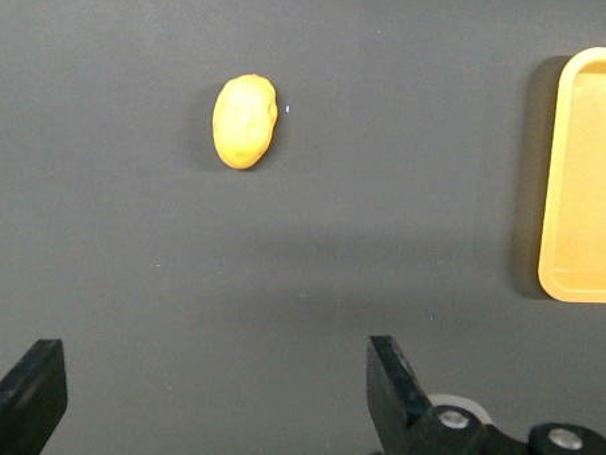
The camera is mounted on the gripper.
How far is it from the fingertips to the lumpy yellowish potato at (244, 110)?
The gap is 349 mm.
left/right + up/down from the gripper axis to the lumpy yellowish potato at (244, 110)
Move 4 mm right and 95 mm up.
